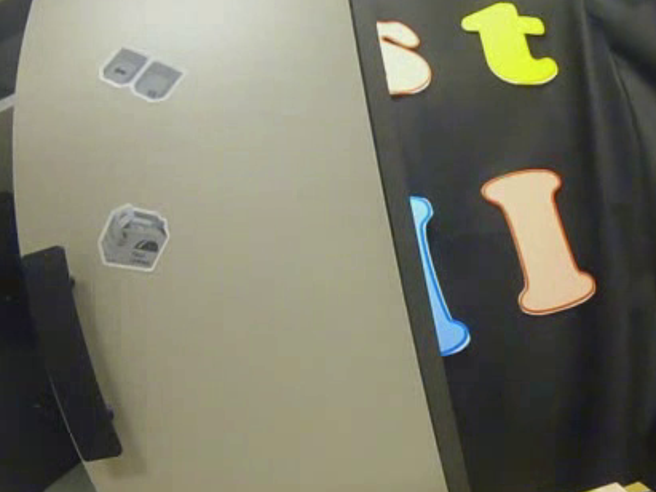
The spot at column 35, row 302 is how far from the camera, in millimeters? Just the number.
280

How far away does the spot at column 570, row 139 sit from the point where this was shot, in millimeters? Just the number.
985

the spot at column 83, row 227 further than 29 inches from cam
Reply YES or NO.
NO

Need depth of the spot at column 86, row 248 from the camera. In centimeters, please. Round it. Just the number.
32

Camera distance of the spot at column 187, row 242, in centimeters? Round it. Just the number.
33

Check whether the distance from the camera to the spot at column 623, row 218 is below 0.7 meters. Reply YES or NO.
NO

